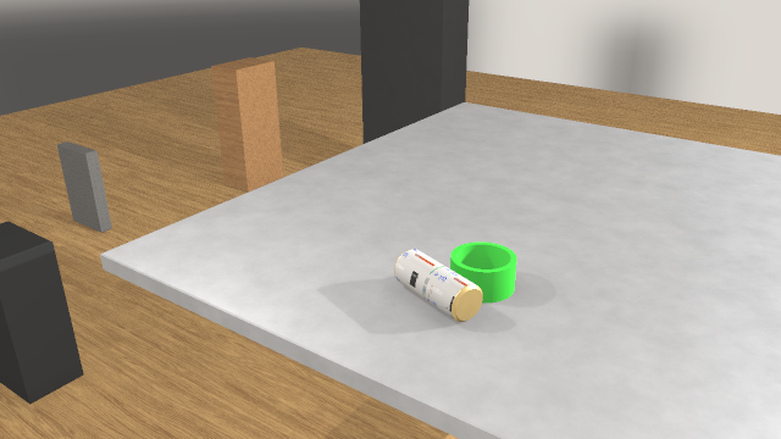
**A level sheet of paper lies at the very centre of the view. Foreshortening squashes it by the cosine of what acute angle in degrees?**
66

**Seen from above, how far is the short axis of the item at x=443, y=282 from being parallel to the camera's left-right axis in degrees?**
35

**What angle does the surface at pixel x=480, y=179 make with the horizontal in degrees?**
0

